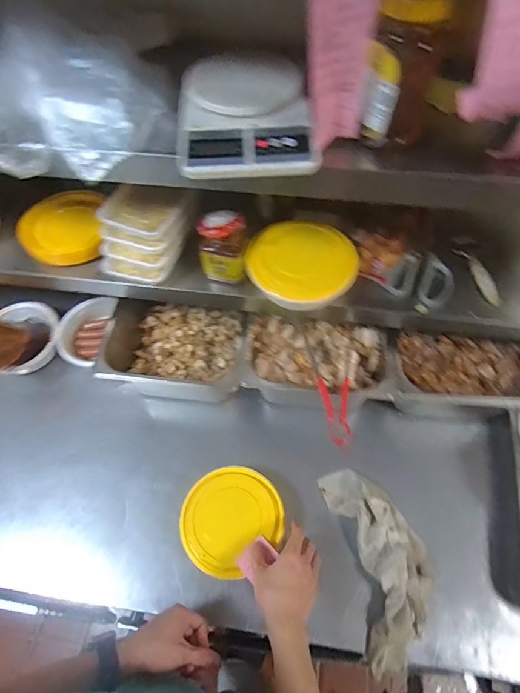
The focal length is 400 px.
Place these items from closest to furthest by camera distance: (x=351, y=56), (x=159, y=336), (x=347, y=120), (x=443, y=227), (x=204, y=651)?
(x=351, y=56) < (x=347, y=120) < (x=204, y=651) < (x=443, y=227) < (x=159, y=336)

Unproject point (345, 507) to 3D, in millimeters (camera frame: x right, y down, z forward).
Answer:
(149, 281, 701)

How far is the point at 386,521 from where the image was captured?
0.683 meters

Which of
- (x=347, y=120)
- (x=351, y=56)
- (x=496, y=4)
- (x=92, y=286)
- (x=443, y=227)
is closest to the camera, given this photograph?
(x=496, y=4)

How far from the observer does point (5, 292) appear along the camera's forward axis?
87.4 cm

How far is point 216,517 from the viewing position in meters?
0.660

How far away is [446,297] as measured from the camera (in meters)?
0.654

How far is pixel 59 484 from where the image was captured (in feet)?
2.475

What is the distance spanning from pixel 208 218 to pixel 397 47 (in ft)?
1.108

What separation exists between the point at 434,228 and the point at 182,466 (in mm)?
674

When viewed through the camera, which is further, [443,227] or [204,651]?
[443,227]

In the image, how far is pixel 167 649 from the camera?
52.2 cm

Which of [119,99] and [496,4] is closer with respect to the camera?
[496,4]

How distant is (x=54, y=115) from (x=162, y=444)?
574 mm

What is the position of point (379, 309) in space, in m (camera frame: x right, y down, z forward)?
(0.203, -0.062, 0.683)

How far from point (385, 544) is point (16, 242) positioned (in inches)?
33.64

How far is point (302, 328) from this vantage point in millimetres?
776

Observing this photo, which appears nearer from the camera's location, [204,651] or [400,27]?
[400,27]

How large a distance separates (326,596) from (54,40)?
88.1cm

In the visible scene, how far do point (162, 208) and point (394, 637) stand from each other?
76.6 cm

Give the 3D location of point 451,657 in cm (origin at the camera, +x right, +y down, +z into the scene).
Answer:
(29.3, 47.5, 61.3)

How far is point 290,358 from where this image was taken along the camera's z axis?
77.8 centimetres

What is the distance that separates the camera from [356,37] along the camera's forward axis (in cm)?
35.9
